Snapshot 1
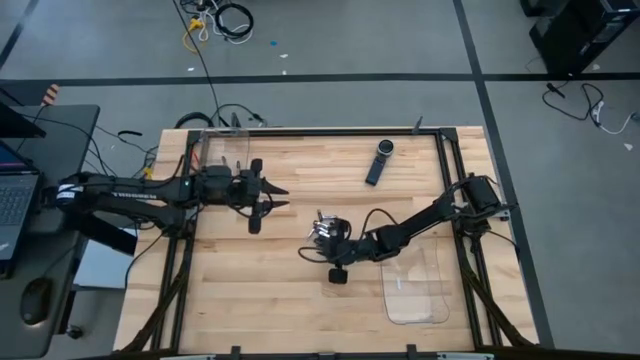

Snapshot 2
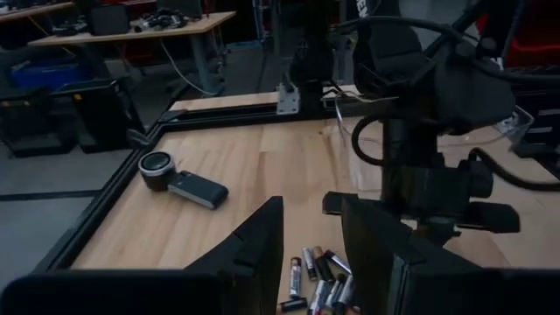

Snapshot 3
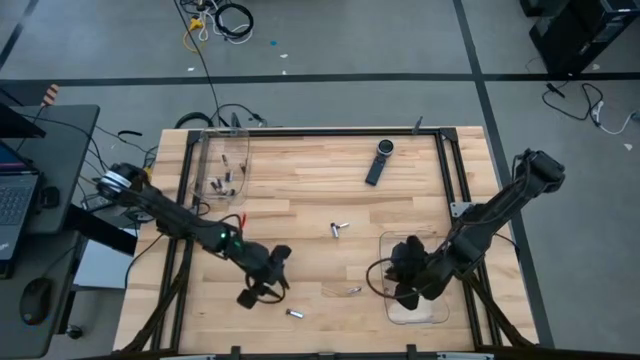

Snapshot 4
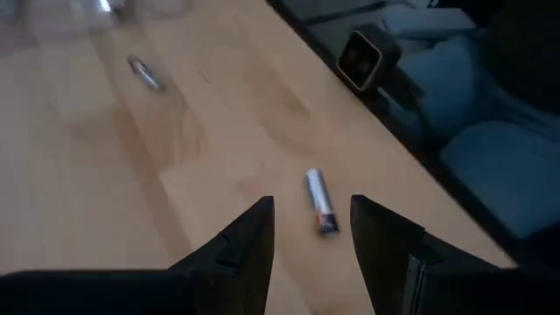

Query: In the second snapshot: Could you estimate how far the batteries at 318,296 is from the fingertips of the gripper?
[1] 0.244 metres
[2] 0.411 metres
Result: [1]
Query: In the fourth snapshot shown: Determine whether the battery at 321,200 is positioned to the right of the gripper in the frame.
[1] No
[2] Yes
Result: [2]
